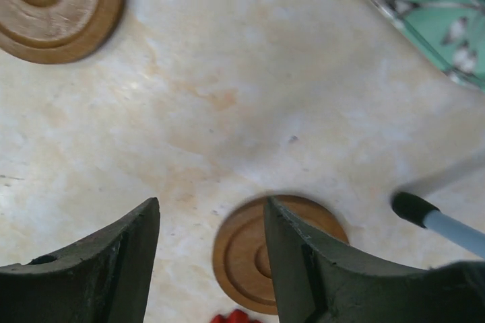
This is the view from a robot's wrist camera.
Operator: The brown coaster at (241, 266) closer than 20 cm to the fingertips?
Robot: yes
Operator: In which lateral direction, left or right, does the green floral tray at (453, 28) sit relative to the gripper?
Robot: right
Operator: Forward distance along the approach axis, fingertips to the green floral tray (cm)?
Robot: 9.6 cm
